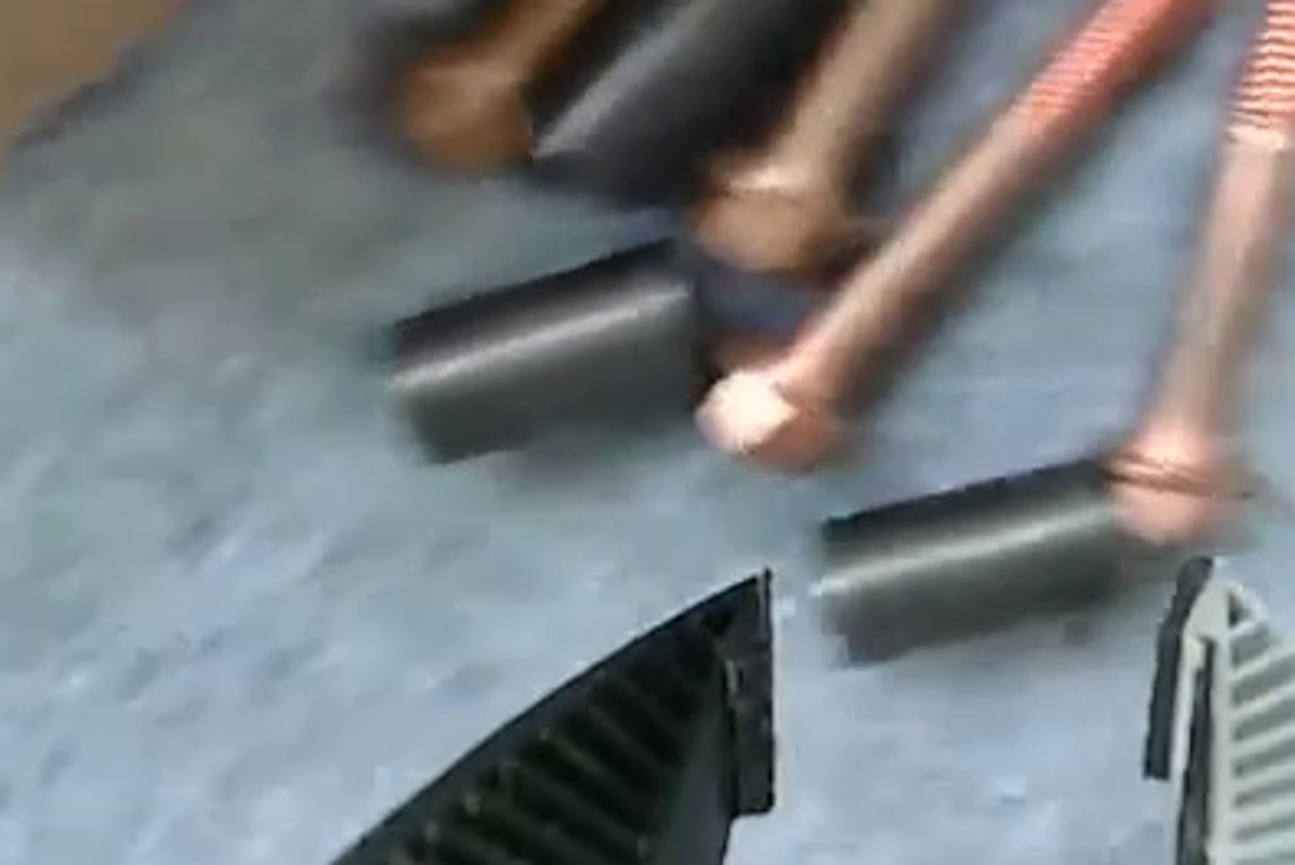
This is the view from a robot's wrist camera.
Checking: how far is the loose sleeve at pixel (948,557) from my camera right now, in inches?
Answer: 6.8 inches.
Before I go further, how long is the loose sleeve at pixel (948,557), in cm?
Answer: 3.6 centimetres.
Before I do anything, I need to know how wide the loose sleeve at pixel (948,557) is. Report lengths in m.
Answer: 0.018 metres.
